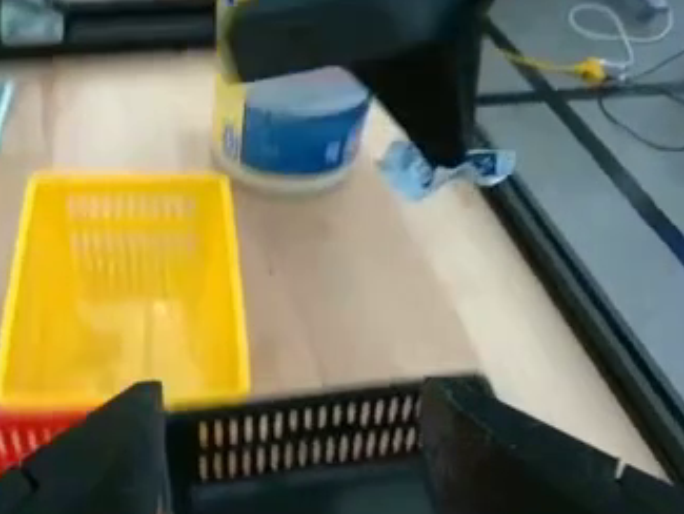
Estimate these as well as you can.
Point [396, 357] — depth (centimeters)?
39.5 centimeters

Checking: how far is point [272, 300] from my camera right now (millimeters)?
409 millimeters

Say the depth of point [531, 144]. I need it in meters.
2.202 meters

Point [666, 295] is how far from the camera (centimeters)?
179.4 centimeters

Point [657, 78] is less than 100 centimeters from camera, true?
No

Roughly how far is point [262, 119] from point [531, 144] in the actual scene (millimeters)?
1889 millimeters

